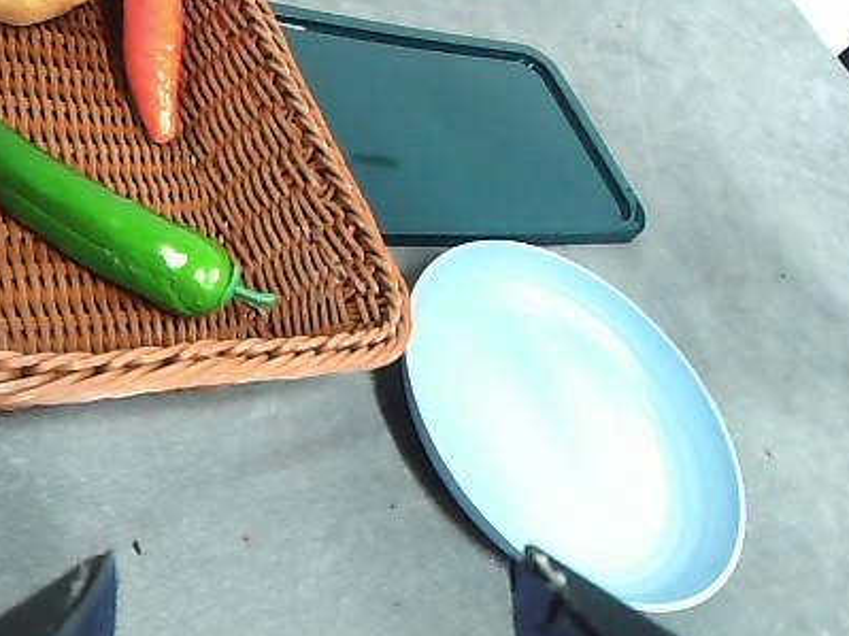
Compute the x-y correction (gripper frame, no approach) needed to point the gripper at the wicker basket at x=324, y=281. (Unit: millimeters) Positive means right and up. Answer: [3, -25]
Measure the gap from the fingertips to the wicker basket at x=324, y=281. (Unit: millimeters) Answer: 266
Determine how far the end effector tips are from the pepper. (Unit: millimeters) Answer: 252
